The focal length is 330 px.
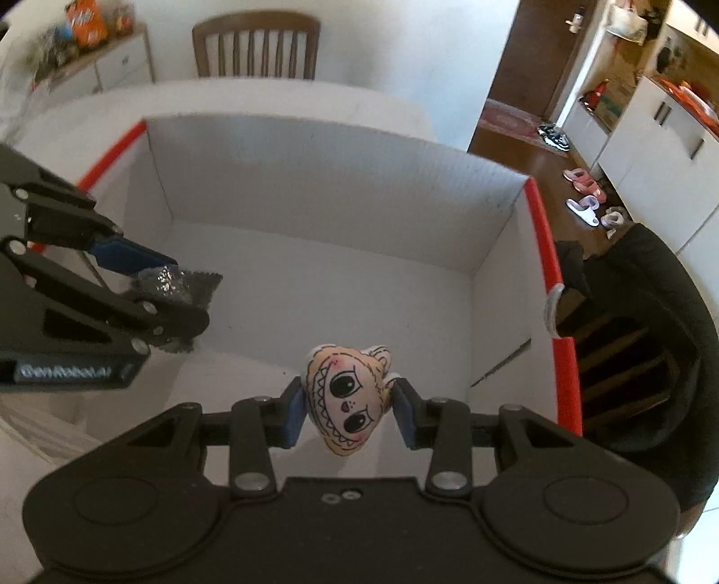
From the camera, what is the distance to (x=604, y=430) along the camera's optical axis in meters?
0.374

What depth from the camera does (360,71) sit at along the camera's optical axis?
3.115 feet

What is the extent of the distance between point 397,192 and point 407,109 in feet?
0.980

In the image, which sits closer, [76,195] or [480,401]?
[76,195]

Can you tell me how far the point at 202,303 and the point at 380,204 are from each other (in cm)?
13.6

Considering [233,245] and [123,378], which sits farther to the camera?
[233,245]

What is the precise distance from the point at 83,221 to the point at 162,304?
0.058 meters

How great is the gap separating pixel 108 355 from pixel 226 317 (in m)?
0.148

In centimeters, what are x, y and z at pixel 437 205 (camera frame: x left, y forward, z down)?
(-5.8, 21.8, -7.0)

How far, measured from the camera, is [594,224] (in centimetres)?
155.4

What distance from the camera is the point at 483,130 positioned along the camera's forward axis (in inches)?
77.35

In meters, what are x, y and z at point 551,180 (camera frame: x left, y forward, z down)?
(-1.274, 1.768, -0.816)

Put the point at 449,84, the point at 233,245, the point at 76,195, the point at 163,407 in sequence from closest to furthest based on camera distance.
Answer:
the point at 76,195
the point at 163,407
the point at 233,245
the point at 449,84

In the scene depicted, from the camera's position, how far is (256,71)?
948 mm

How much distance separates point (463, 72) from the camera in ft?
2.929

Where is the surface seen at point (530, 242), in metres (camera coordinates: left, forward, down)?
(-0.102, 0.171, -0.037)

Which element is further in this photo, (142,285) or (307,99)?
(307,99)

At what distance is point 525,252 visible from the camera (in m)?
0.177

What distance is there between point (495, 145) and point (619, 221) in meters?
0.938

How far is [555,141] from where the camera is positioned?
1.999 metres

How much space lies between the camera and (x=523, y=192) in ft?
0.611

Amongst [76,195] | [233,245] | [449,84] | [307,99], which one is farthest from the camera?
[449,84]

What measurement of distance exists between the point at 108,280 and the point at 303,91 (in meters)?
0.398
